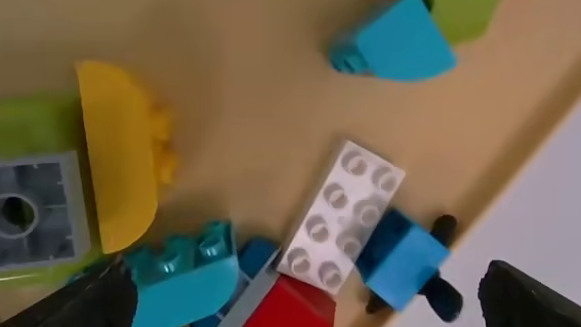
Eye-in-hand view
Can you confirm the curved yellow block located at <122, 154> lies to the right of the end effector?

No.

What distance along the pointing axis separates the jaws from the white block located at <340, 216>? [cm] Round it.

7 cm.

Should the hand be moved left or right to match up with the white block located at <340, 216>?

Right.

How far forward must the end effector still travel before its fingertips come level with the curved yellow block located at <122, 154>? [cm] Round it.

4 cm.

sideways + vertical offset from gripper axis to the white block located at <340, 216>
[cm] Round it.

Right 2 cm; down 3 cm.

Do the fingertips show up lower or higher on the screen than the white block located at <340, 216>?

Lower.

